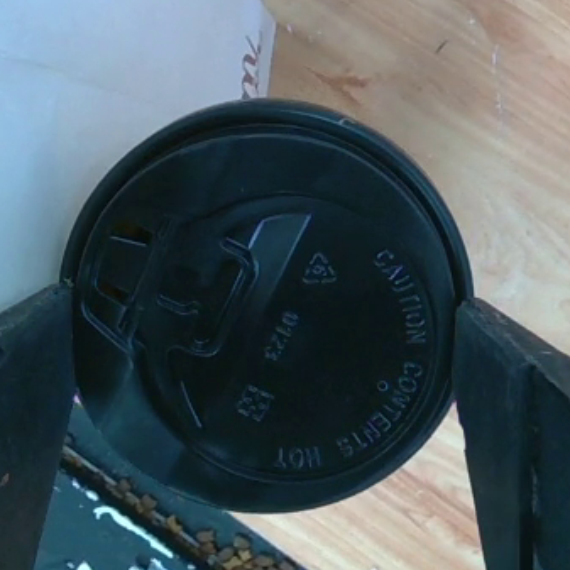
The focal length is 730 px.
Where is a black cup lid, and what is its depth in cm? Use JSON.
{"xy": [268, 269], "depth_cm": 14.1}
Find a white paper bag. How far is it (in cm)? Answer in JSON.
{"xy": [60, 21], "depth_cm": 15.1}
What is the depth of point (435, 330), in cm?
14.0
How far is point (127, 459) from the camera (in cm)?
14.2
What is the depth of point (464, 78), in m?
0.327
